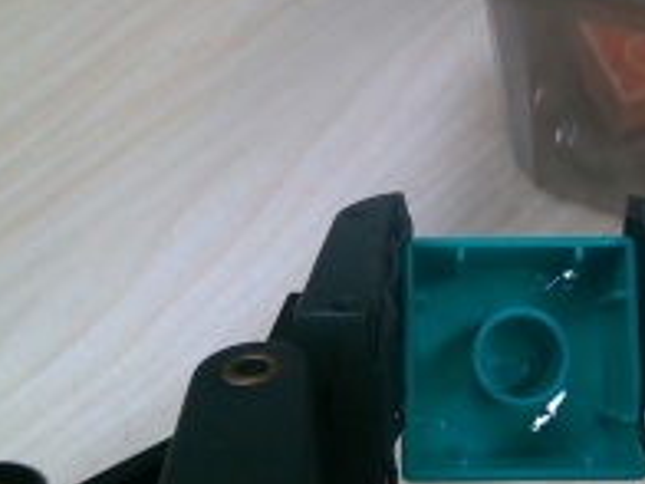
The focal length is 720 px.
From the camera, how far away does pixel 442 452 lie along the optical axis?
0.09m

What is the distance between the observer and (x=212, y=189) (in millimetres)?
253

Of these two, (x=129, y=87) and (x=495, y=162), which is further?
(x=129, y=87)

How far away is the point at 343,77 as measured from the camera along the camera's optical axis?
0.26 meters

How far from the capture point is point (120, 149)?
0.27 metres

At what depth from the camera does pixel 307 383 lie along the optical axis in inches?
2.78

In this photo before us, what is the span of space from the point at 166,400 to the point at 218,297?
34 mm

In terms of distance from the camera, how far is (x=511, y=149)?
0.706ft

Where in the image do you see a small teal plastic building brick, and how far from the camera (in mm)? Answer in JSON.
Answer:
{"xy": [521, 357], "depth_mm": 91}

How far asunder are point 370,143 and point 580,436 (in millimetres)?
170

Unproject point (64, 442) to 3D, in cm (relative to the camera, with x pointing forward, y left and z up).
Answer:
(23.4, 7.6, -6.0)

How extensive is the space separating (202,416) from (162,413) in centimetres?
17.1

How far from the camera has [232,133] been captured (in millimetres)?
260

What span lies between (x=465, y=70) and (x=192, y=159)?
0.10 metres

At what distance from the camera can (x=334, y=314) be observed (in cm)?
7.7

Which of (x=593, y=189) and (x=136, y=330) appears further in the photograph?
(x=136, y=330)

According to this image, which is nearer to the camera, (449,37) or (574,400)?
(574,400)

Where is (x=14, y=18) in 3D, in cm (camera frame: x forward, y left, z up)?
(30.0, 11.7, 8.7)
